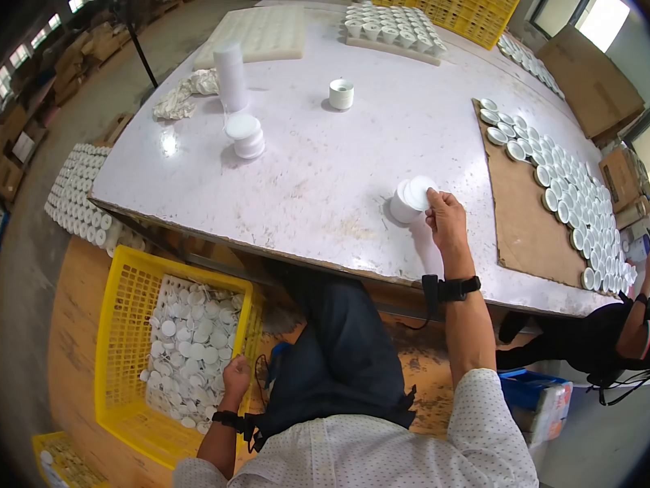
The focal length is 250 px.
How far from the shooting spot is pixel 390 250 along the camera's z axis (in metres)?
0.459

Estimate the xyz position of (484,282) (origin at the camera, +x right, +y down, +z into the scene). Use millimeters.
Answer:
(346, 85, 459)

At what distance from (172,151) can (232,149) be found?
0.163 m

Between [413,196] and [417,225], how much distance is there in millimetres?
78

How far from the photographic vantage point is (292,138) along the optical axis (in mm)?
524

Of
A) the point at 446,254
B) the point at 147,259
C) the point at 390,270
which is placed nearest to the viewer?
the point at 446,254

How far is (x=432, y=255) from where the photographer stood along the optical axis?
18.13 inches

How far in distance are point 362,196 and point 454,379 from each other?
1.270 ft

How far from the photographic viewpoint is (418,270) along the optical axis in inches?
17.80

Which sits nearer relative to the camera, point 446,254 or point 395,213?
point 446,254

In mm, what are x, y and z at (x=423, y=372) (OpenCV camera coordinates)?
(514, 674, 1109)

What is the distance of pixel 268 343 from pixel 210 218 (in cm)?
80.8

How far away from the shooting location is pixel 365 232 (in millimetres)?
465

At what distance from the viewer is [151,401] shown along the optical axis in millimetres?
807

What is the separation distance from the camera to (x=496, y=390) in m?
0.234

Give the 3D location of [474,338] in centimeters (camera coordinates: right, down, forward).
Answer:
(23.1, 14.8, 31.4)

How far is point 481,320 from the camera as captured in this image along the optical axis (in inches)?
12.65

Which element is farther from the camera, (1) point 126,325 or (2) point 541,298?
(1) point 126,325

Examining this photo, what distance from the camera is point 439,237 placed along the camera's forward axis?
1.337ft

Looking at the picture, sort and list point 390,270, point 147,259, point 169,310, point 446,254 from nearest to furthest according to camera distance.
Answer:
point 446,254, point 390,270, point 147,259, point 169,310

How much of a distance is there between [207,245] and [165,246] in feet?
0.773

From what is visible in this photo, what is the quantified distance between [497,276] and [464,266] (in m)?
0.193

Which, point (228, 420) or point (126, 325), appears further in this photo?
point (126, 325)
